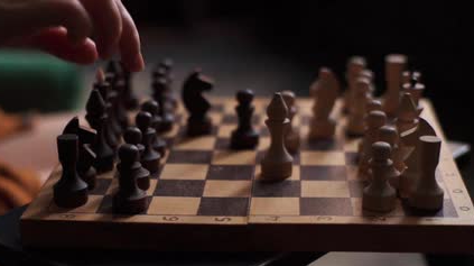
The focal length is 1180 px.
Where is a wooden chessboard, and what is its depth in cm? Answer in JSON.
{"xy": [253, 205], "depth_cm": 79.4}
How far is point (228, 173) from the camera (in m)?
0.86
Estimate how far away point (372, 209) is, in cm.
77.9
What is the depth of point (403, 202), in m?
0.80
